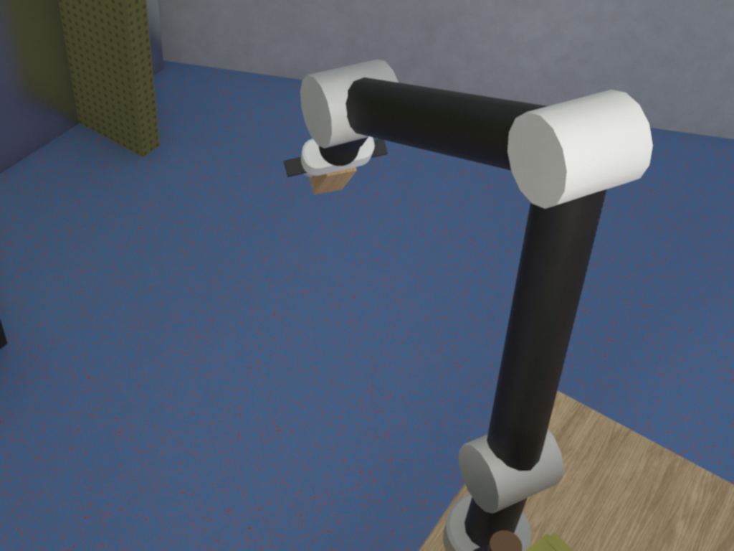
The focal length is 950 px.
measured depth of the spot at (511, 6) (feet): 10.0
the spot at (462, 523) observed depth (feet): 3.6
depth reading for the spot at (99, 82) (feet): 9.4
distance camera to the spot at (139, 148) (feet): 9.7
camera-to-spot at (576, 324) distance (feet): 8.6
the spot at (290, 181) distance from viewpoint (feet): 9.7
